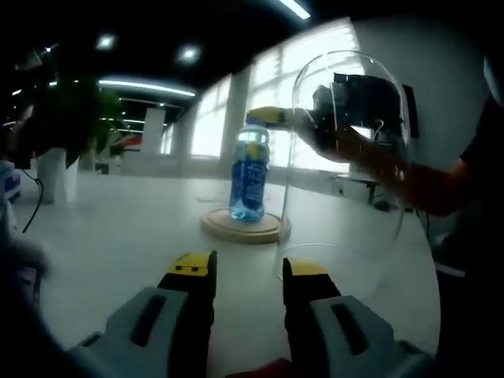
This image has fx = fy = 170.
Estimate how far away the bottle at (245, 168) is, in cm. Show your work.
True size ≈ 6.5 cm
Endpoints: (232, 167), (267, 170)
Apparent size = √((267 − 232)² + (170 − 167)²) = 35 px
Distance = focal length × true size / apparent size = 170 × 6.5 / 35 = 31.6 cm
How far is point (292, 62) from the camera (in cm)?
173.2
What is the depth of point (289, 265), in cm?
9.4
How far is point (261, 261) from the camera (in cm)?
20.5
